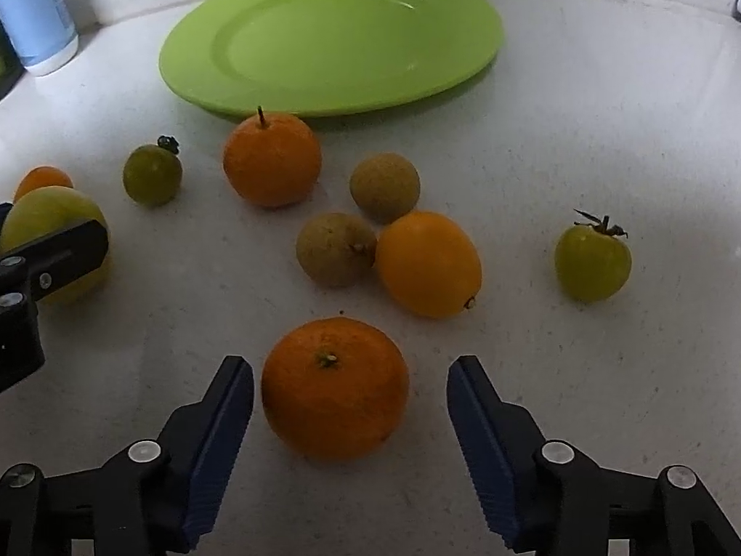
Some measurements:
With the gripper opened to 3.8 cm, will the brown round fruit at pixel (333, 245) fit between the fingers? yep
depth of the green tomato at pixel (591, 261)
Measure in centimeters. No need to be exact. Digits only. 14
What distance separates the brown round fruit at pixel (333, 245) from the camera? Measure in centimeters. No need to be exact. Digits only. 15
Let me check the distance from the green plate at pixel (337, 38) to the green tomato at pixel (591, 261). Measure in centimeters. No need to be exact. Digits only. 21
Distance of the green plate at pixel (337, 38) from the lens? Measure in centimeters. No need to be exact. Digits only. 27
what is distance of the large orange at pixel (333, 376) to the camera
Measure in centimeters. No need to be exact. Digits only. 11
